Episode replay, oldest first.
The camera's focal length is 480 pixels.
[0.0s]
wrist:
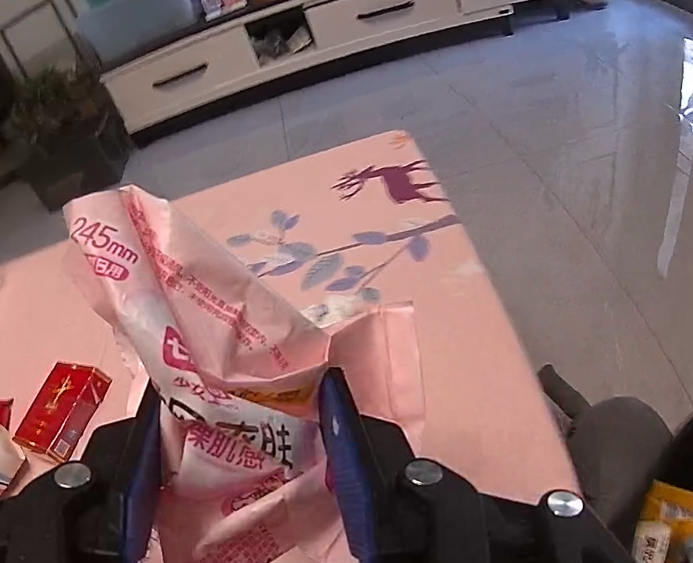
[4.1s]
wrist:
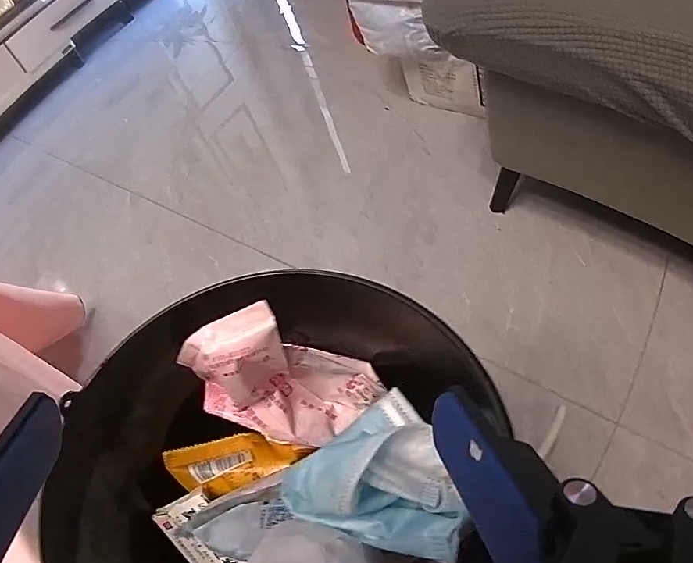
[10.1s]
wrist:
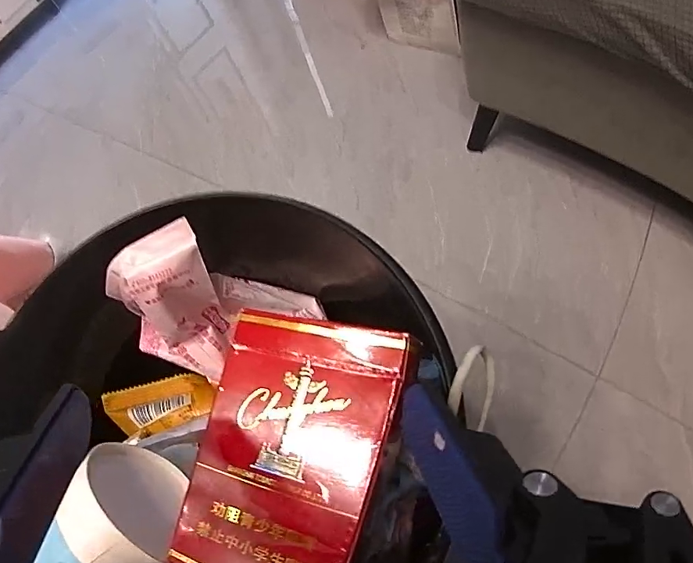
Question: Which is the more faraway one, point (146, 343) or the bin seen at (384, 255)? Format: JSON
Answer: {"answer": "point (146, 343)"}

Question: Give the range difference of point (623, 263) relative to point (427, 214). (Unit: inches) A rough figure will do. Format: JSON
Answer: {"answer_in": -4}

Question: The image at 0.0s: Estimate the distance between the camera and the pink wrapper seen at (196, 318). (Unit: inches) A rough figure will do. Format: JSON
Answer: {"answer_in": 4}

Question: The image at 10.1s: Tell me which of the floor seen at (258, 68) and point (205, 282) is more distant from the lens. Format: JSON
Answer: {"answer": "floor seen at (258, 68)"}

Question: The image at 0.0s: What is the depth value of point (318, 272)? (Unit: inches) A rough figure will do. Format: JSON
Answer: {"answer_in": 16}

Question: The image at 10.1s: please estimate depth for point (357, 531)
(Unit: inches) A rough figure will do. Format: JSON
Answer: {"answer_in": 5}

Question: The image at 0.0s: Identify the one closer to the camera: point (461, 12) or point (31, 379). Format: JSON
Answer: {"answer": "point (31, 379)"}

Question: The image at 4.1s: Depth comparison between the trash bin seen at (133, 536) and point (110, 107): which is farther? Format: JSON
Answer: {"answer": "point (110, 107)"}

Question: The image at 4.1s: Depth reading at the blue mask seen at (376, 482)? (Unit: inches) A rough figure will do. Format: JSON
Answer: {"answer_in": 7}

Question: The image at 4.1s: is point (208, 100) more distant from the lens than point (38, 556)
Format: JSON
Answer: {"answer": true}

